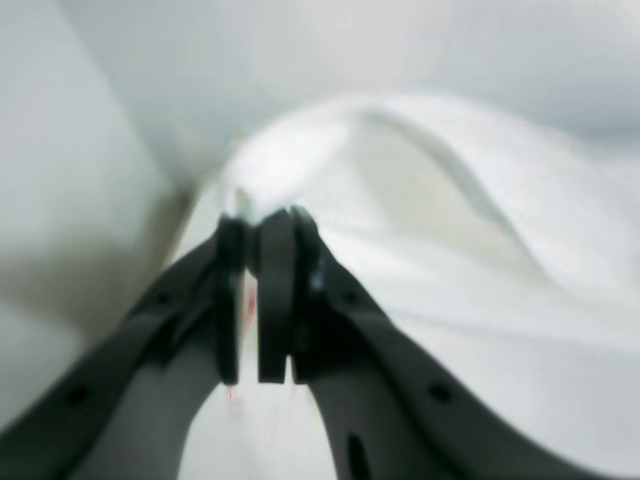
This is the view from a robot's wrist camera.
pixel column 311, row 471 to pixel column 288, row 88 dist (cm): 44.4
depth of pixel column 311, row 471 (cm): 36.9
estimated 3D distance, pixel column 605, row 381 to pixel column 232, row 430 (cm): 33.4
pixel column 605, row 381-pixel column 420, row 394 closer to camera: pixel column 420, row 394
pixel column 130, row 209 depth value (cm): 62.7
